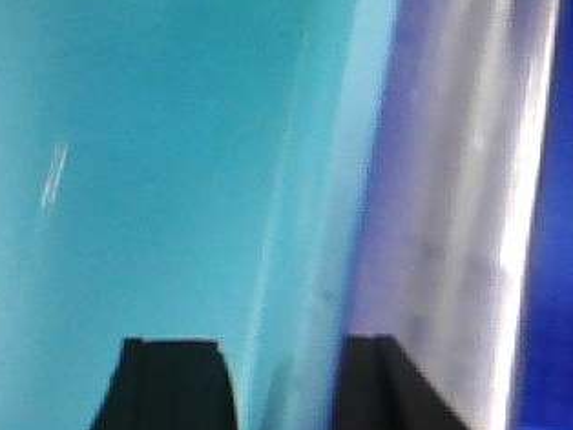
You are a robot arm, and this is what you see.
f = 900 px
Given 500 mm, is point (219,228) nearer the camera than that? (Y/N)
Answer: Y
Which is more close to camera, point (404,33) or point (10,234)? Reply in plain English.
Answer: Point (10,234) is closer.
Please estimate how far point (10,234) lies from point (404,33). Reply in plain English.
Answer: About 112 mm.
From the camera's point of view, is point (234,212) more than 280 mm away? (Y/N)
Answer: N
